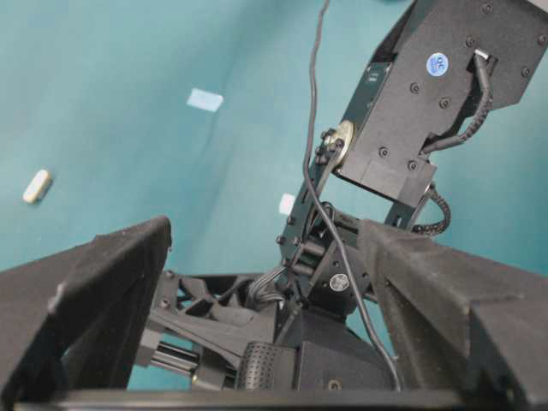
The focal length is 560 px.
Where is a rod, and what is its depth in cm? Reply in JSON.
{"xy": [37, 185], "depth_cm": 39.4}
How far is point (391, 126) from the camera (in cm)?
24.1
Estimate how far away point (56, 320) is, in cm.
8.8
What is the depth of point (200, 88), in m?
0.48
